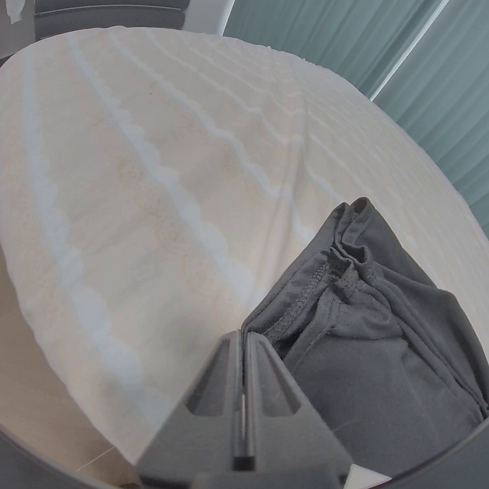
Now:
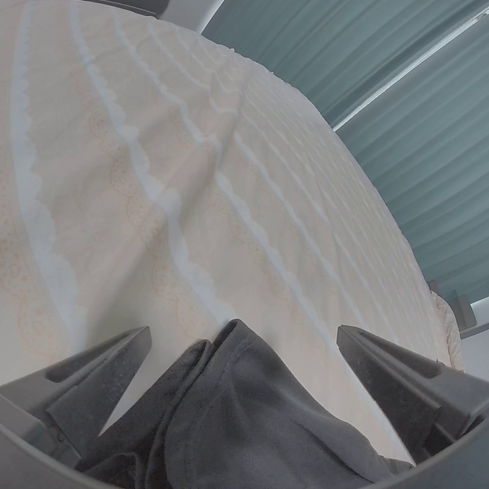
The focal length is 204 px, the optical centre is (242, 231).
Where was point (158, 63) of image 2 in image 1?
[234, 68]
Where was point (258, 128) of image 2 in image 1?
[317, 105]
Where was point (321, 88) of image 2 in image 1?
[349, 62]
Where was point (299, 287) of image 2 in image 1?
[376, 198]
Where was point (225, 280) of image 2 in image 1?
[335, 185]
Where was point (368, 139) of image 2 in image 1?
[405, 102]
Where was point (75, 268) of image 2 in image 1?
[265, 170]
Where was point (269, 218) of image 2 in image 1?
[346, 158]
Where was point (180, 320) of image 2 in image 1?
[321, 199]
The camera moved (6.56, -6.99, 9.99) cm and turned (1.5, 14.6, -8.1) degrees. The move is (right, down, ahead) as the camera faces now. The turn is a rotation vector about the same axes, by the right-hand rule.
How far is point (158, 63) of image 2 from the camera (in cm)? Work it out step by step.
In image 1: (234, 68)
Lens distortion: too large to triangulate
Estimated depth ≈ 23.0 cm
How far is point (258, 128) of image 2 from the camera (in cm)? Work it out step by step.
In image 1: (317, 105)
Lens distortion: too large to triangulate
Estimated depth ≈ 31.1 cm
